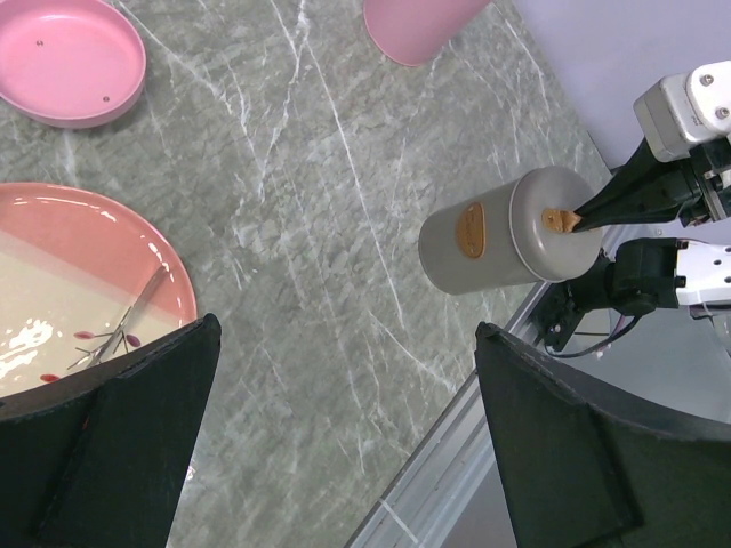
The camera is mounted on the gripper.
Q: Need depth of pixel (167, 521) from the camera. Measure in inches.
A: Looks like 4.4in.
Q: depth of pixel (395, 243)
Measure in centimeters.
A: Its depth is about 50.3cm.
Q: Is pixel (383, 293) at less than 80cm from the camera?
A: yes
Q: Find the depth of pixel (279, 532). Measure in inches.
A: Pixel (279, 532) sits about 15.6in away.
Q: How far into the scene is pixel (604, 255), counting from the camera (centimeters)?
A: About 67.7cm.
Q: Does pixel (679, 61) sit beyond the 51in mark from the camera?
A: no
